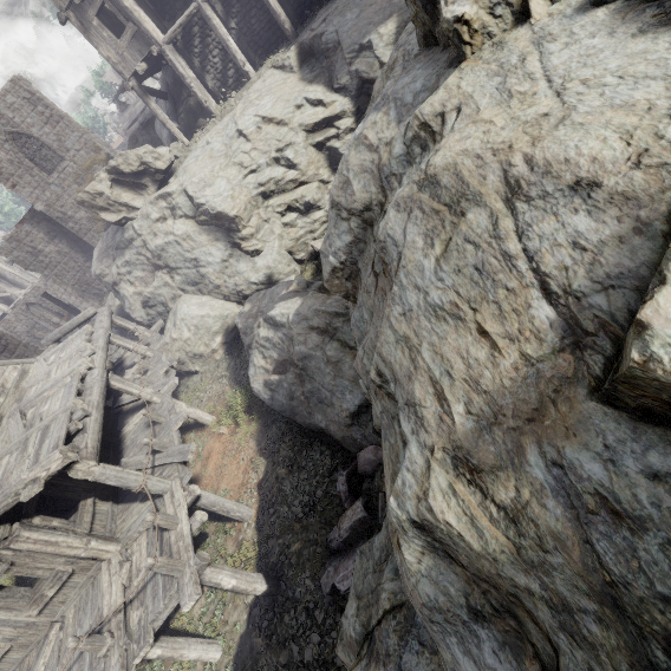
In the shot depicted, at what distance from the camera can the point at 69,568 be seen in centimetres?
904

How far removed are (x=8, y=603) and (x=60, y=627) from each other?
4.30 ft

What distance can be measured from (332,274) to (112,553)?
921cm

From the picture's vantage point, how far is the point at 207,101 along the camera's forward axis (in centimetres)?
1786

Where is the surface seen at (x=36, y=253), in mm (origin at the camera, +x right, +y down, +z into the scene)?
(-22194, -6024, 29388)

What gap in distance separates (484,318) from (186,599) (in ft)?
26.5

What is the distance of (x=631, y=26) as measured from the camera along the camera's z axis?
7.22 feet

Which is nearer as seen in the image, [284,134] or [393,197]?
[393,197]

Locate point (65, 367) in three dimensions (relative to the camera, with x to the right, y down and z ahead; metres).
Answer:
(-8.85, 1.11, 12.81)

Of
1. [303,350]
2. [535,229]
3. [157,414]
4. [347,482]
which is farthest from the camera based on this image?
[157,414]

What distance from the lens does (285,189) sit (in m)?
15.3

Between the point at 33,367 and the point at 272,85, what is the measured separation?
1415 centimetres

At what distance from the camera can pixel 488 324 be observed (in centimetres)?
206

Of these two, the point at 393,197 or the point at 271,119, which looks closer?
the point at 393,197

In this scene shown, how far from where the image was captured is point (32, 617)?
9122mm

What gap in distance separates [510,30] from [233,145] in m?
14.4

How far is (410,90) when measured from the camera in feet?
12.6

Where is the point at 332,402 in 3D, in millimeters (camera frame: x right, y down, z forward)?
(-49, 1624, 9039)

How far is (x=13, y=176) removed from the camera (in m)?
26.1

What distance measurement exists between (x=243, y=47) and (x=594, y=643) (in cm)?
2289

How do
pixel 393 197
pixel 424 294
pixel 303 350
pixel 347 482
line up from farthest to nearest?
pixel 303 350, pixel 347 482, pixel 393 197, pixel 424 294

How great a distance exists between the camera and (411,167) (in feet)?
11.3
